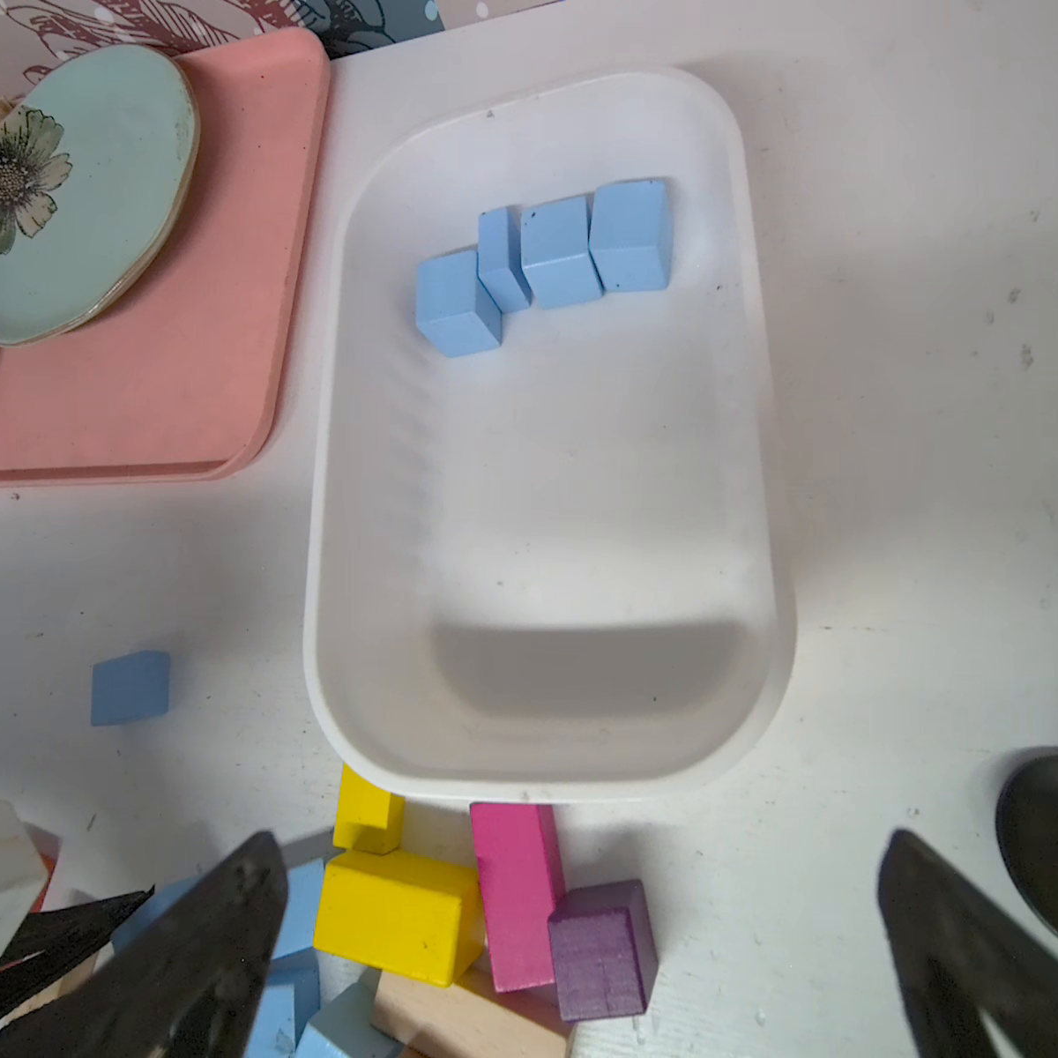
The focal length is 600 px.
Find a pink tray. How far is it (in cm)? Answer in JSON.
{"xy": [143, 398], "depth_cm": 34.2}
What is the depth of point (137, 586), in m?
0.317
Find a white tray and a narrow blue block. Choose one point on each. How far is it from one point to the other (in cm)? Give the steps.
White tray: at (548, 592), depth: about 25.5 cm
Narrow blue block: at (561, 273), depth: about 26.0 cm
Gap in the image plane: about 12.9 cm
Depth gap = 26.0 - 25.5 = 0.5 cm
Total distance = sqrt(gap in the image plane^2 + depth gap^2) = sqrt(12.9^2 + 0.5^2) = 12.9 cm
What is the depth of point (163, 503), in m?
0.324
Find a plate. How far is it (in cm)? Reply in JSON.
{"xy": [72, 192], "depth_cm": 38.7}
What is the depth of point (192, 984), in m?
0.074
